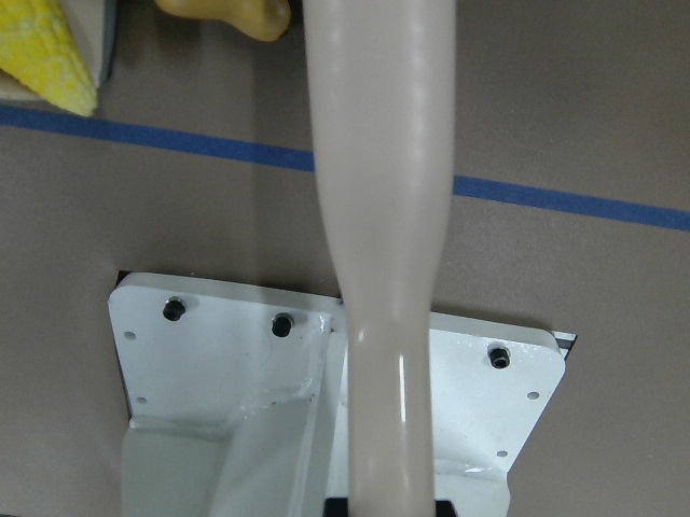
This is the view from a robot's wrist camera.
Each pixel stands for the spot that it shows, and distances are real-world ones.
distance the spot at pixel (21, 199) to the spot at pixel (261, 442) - 7.3 inches.
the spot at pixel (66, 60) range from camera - 6.4 inches.
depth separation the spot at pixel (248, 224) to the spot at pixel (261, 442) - 1.7 inches.
